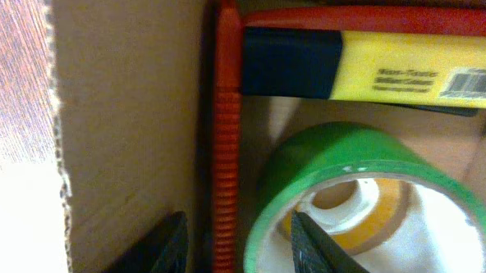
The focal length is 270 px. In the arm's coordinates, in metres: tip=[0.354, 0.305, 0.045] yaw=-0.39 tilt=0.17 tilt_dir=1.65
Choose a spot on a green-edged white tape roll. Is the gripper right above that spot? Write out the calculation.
Green-edged white tape roll: at (444, 242)
Spot straight below the gripper: (248, 164)
Gap right in the image ≈ 0.090 m
Gap up in the image ≈ -0.021 m
Image right, in the arm's axes = (cos(yaw), sin(yaw)) = (cos(-0.39), sin(-0.39)) = (0.925, -0.380)
Image up, in the arm's axes = (-sin(yaw), cos(yaw)) = (0.380, 0.925)
Move = gap right × image right + gap up × image up = 0.090 × (0.925, -0.380) + (-0.021) × (0.380, 0.925) = (0.075, -0.054) m
Target = tip + move = (0.354, 0.305) + (0.075, -0.054) = (0.429, 0.251) m
Distance to move = √(0.075² + (-0.054)²) = 0.092 m
Lined up (within 0.02 m)? 0.092 ≥ 0.02, so no
